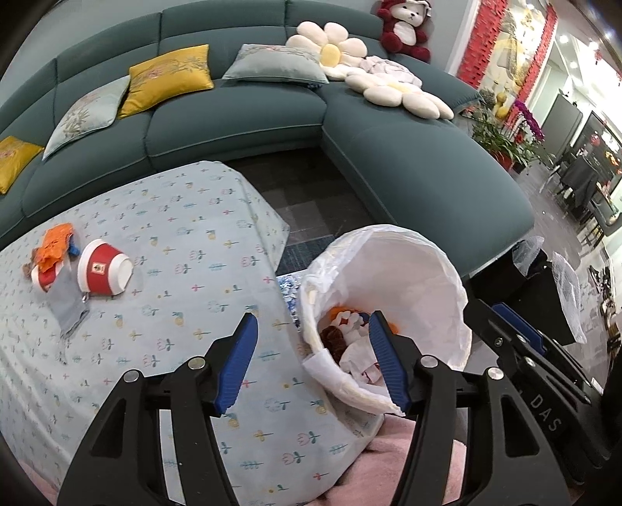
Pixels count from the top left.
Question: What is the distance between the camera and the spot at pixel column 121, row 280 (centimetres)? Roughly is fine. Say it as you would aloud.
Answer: Twenty-five centimetres

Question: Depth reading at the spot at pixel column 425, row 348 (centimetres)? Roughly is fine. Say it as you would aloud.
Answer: Thirty-six centimetres

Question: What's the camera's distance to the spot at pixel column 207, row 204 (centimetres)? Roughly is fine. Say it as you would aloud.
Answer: Thirty-seven centimetres

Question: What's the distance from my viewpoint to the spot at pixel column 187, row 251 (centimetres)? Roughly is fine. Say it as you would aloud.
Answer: Thirty-one centimetres

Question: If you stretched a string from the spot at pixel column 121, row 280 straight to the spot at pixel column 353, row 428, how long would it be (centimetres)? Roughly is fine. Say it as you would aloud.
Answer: Thirty-six centimetres

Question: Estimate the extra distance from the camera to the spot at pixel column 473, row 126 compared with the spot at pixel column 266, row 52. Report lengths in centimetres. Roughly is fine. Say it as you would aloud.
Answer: Fifty-four centimetres

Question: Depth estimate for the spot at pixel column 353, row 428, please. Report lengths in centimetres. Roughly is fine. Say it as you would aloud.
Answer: Twenty-four centimetres

